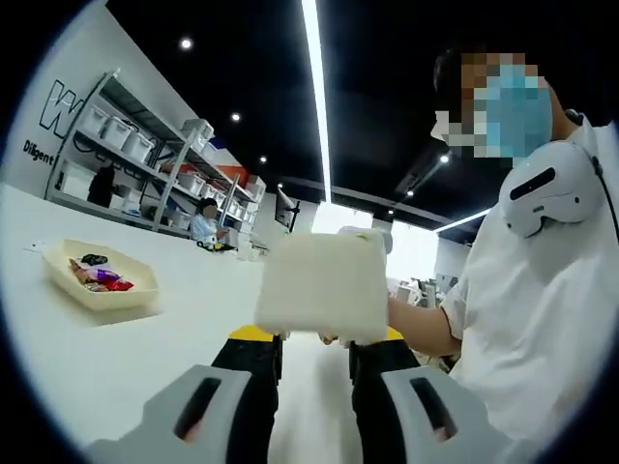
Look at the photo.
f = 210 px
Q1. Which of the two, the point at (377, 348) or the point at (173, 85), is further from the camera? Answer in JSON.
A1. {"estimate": "point at (173, 85)"}

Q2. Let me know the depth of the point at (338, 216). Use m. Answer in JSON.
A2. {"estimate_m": 6.09}

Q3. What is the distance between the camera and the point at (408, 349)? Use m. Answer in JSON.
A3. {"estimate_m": 0.07}

